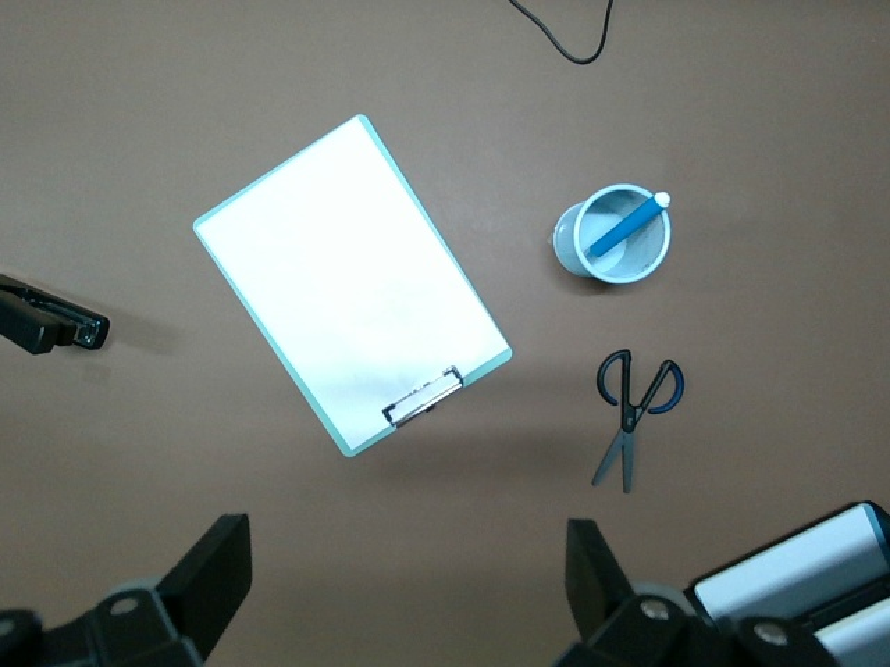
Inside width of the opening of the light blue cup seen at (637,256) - 8 cm
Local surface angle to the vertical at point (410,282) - 90°
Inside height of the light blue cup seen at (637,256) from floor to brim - 9 cm
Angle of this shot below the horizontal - 85°
